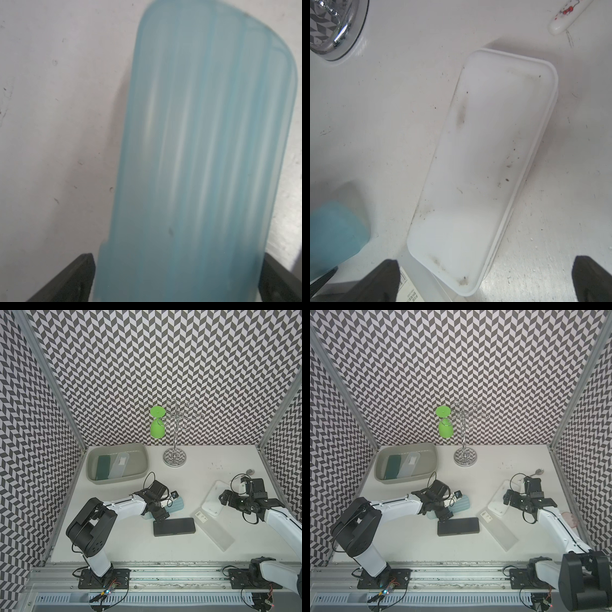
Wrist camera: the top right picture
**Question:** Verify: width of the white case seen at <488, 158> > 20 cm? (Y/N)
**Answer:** N

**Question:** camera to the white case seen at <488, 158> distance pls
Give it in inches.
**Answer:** 6.3 in or so.

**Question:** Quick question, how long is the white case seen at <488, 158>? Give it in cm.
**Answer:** I'd guess 20.2 cm.

